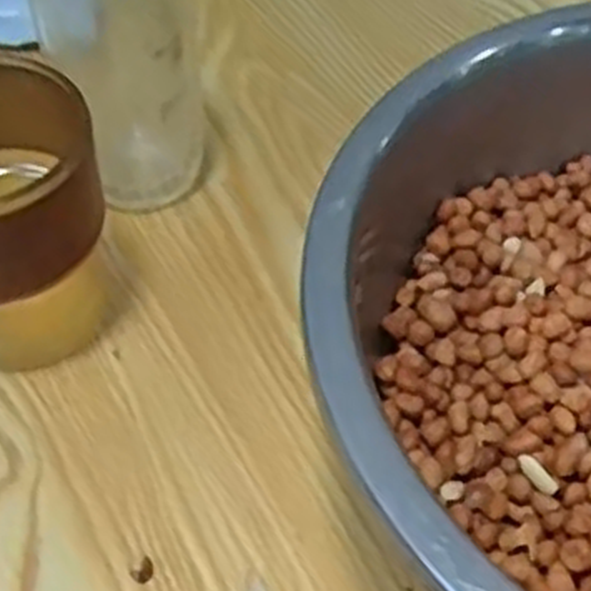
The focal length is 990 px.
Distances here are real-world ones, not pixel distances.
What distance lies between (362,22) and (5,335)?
0.289 metres

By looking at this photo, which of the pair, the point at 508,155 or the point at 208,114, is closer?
the point at 508,155

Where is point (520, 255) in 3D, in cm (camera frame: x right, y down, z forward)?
(8.8, -1.6, 38.6)

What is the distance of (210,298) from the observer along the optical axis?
453 millimetres

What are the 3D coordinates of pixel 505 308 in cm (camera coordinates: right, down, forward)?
(7.7, 0.5, 36.2)

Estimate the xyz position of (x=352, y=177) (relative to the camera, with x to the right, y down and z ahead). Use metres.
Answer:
(0.019, -0.040, 0.334)

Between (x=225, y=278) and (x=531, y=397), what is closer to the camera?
(x=531, y=397)

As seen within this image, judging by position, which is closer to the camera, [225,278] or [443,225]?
[443,225]

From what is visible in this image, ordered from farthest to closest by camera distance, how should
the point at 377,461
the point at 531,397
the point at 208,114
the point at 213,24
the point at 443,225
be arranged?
1. the point at 213,24
2. the point at 208,114
3. the point at 443,225
4. the point at 531,397
5. the point at 377,461

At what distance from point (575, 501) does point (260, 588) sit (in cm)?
11.4

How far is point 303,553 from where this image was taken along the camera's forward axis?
0.369 meters

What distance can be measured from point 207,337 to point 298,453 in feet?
0.247

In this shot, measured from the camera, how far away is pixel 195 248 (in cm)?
47.2

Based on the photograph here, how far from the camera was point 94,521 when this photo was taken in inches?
14.83

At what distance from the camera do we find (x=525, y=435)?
337mm

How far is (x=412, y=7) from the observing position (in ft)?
1.972

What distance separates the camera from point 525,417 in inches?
13.37

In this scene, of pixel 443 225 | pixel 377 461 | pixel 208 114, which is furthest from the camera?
pixel 208 114

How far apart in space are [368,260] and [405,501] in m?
0.124

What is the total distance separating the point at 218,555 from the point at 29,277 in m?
0.124

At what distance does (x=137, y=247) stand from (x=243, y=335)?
2.94 inches

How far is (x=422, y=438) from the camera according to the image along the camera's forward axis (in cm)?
35.1

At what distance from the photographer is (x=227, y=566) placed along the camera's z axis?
1.190ft
